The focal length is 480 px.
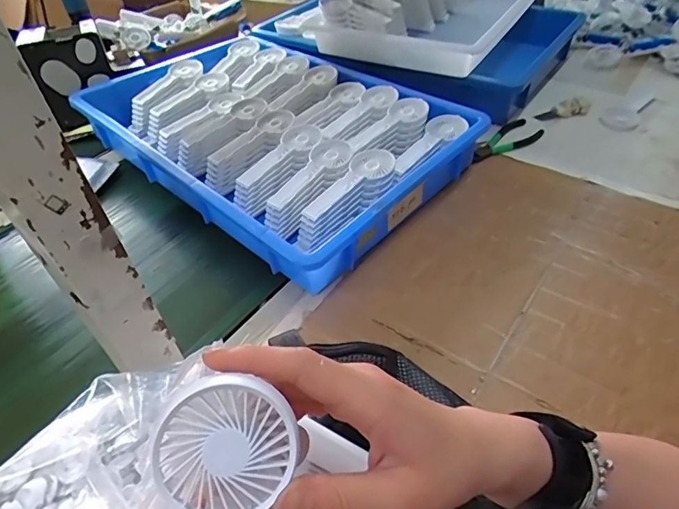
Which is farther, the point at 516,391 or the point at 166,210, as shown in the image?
the point at 166,210

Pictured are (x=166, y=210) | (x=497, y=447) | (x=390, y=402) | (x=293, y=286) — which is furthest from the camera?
(x=166, y=210)

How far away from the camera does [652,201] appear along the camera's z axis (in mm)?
655

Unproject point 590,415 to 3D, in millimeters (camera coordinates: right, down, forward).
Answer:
(232, 150, 440)

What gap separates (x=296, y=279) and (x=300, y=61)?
455 millimetres

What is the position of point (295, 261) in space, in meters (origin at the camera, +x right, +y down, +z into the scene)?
(-0.046, 0.007, 0.499)

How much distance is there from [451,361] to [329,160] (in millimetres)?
299

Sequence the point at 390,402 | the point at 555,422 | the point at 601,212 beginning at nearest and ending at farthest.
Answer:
the point at 390,402, the point at 555,422, the point at 601,212

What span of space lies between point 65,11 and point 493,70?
0.805m

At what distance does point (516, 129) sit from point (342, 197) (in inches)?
15.30

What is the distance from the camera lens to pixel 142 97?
0.753 meters

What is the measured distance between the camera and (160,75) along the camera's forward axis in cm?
80.8

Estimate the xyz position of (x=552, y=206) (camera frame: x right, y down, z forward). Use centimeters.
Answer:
(27.9, -6.3, 62.4)

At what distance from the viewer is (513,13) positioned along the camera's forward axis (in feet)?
2.862

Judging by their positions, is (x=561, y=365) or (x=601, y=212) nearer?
(x=561, y=365)

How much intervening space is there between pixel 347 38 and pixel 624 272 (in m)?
0.547

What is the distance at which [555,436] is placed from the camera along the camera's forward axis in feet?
0.885

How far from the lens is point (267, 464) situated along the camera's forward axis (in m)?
0.193

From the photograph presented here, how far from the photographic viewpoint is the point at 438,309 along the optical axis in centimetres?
52.3

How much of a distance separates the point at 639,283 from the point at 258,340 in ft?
1.436

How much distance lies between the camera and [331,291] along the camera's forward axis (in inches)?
21.48

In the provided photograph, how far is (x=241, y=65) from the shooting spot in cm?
83.4

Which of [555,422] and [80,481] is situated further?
[80,481]
